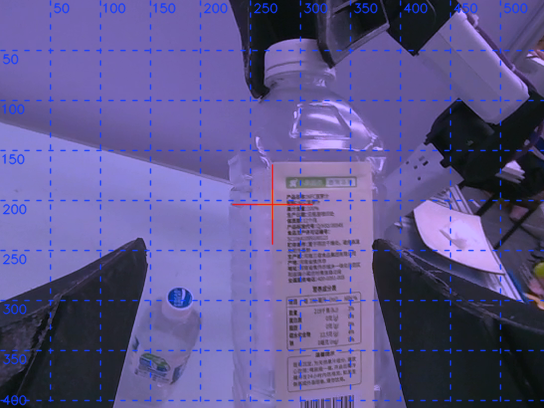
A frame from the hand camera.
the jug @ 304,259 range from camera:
186 millimeters
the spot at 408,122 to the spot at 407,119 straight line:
8 millimeters
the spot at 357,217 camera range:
192 millimeters
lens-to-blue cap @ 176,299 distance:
387 millimeters
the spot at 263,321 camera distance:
189 millimeters
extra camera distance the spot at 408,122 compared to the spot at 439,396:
741 millimeters
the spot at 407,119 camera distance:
832 millimeters
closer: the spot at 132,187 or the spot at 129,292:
The spot at 129,292
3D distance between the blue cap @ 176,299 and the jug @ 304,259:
240 millimeters
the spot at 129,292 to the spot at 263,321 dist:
77 millimeters
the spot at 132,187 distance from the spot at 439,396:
734 millimeters
